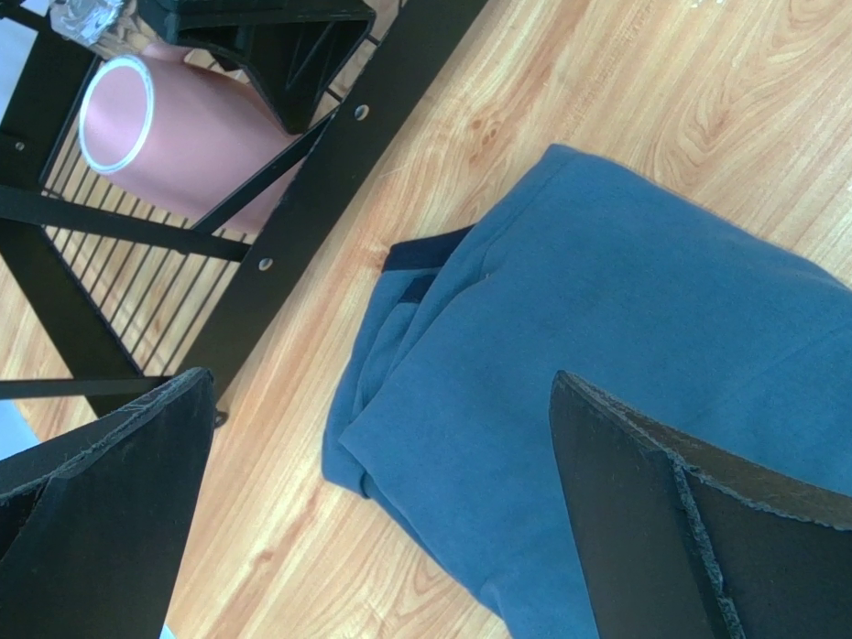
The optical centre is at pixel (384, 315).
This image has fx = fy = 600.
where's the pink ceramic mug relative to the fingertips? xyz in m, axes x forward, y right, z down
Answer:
[0.132, -0.095, -0.105]
